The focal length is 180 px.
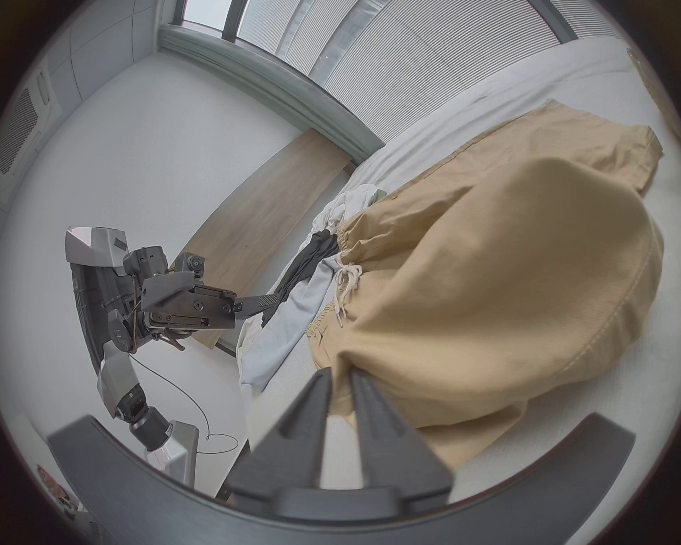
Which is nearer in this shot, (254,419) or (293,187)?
(254,419)

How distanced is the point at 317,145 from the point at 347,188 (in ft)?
1.652

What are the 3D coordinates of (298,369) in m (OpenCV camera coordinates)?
(-0.067, 0.153, 0.268)

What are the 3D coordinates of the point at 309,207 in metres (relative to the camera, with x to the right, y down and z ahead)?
(-0.185, -0.390, 1.045)

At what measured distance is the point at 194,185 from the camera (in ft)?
2.612

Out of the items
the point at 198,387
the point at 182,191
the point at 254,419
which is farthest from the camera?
the point at 182,191

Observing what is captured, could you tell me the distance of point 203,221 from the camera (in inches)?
31.86

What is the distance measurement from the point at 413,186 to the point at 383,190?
15.6 cm

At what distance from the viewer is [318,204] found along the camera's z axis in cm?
112.5

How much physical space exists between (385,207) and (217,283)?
87.2cm

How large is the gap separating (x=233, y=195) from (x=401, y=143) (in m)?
0.866

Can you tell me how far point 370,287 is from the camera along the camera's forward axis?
0.247 meters

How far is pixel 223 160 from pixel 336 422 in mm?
1309

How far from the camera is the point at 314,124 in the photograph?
3.566 ft

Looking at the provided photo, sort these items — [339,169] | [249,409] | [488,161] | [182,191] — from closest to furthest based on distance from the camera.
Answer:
[488,161] → [249,409] → [182,191] → [339,169]

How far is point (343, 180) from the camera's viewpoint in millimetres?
1281

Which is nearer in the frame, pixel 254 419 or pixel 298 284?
pixel 254 419

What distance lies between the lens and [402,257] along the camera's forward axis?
22.7 cm

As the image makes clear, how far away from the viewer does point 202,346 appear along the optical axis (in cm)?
71.8

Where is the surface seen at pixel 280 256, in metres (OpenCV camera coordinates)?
(-0.323, -0.090, 0.957)

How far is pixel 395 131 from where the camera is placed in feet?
3.267

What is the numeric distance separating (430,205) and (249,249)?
898 mm

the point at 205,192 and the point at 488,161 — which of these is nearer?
the point at 488,161
